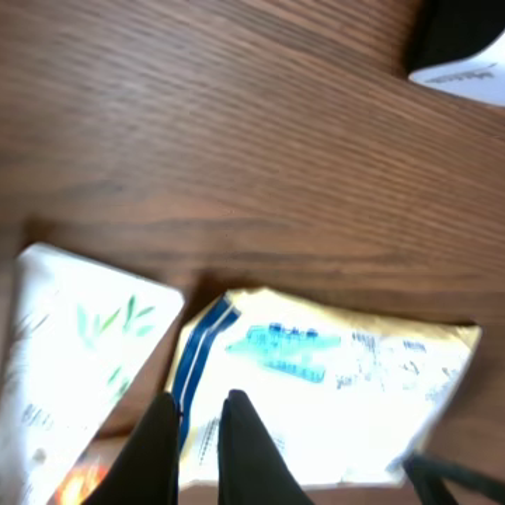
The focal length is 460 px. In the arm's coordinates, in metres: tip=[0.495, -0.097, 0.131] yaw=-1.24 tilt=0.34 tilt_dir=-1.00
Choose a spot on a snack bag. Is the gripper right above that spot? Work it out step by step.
Snack bag: pixel (347, 373)
Spot straight below the gripper: (96, 222)
Offset right in the picture ~ 0.132 m
Offset up in the picture ~ -0.093 m
Picture right, in the arm's axes = (cos(yaw), sin(yaw)) = (cos(-1.24), sin(-1.24)) = (0.325, -0.946)
Picture up, in the arm's axes = (-sin(yaw), cos(yaw)) = (0.946, 0.325)
Move = offset right * picture right + offset up * picture up = 0.132 * (0.325, -0.946) + (-0.093) * (0.946, 0.325) = (-0.045, -0.155) m
Target = tip + move = (0.495, -0.097) + (-0.045, -0.155) = (0.450, -0.252) m
Length of the move = sqrt((-0.045)**2 + (-0.155)**2) = 0.161 m
Lined up (within 0.02 m)? 0.161 >= 0.02, so no
